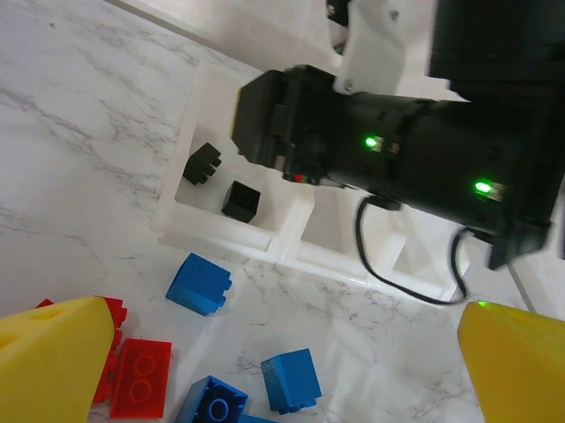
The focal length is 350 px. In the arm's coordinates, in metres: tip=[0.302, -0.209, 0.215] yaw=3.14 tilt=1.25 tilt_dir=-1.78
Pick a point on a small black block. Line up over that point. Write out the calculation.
Small black block: pixel (240, 206)
Going straight down, the gripper lands at: (132, 407)
Offset right in the picture ≈ 0.054 m
Offset up in the picture ≈ 0.182 m
Picture right, in the arm's axes = (cos(yaw), sin(yaw)) = (cos(3.14), sin(3.14)) = (-1.000, 0.002)
Picture up, in the arm's axes = (-sin(yaw), cos(yaw)) = (-0.002, -1.000)
Move = offset right · picture right + offset up · picture up = 0.054 · (-1.000, 0.002) + 0.182 · (-0.002, -1.000) = (-0.054, -0.182) m
Target = tip + move = (0.302, -0.209) + (-0.054, -0.182) = (0.248, -0.391) m
Distance to move = √((-0.054)² + (-0.182)²) = 0.190 m
Already lined up (within 0.02 m)? 0.190 ≥ 0.02, so no
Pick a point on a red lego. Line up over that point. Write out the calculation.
Red lego: pixel (139, 385)
Going straight down, the gripper lands at: (132, 407)
Offset right in the picture ≈ 0.002 m
Offset up in the picture ≈ 0.013 m
Picture right, in the arm's axes = (cos(yaw), sin(yaw)) = (cos(3.14), sin(3.14)) = (-1.000, 0.002)
Picture up, in the arm's axes = (-sin(yaw), cos(yaw)) = (-0.002, -1.000)
Move = offset right · picture right + offset up · picture up = 0.002 · (-1.000, 0.002) + 0.013 · (-0.002, -1.000) = (-0.002, -0.013) m
Target = tip + move = (0.302, -0.209) + (-0.002, -0.013) = (0.300, -0.222) m
Distance to move = √((-0.002)² + (-0.013)²) = 0.013 m
Already lined up (within 0.02 m)? 0.013 < 0.02, so yes
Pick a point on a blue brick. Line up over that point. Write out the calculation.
Blue brick: pixel (289, 374)
Going straight down, the gripper lands at: (132, 407)
Offset right in the picture ≈ 0.110 m
Offset up in the picture ≈ 0.033 m
Picture right, in the arm's axes = (cos(yaw), sin(yaw)) = (cos(3.14), sin(3.14)) = (-1.000, 0.002)
Picture up, in the arm's axes = (-sin(yaw), cos(yaw)) = (-0.002, -1.000)
Move = offset right · picture right + offset up · picture up = 0.110 · (-1.000, 0.002) + 0.033 · (-0.002, -1.000) = (-0.110, -0.033) m
Target = tip + move = (0.302, -0.209) + (-0.110, -0.033) = (0.192, -0.242) m
Distance to move = √((-0.110)² + (-0.033)²) = 0.115 m
Already lined up (within 0.02 m)? 0.115 ≥ 0.02, so no
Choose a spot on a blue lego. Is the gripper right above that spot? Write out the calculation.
Blue lego: pixel (199, 285)
Going straight down, the gripper lands at: (132, 407)
Offset right in the picture ≈ 0.026 m
Offset up in the picture ≈ 0.087 m
Picture right, in the arm's axes = (cos(yaw), sin(yaw)) = (cos(3.14), sin(3.14)) = (-1.000, 0.002)
Picture up, in the arm's axes = (-sin(yaw), cos(yaw)) = (-0.002, -1.000)
Move = offset right · picture right + offset up · picture up = 0.026 · (-1.000, 0.002) + 0.087 · (-0.002, -1.000) = (-0.026, -0.087) m
Target = tip + move = (0.302, -0.209) + (-0.026, -0.087) = (0.276, -0.296) m
Distance to move = √((-0.026)² + (-0.087)²) = 0.091 m
Lined up (within 0.02 m)? 0.091 ≥ 0.02, so no
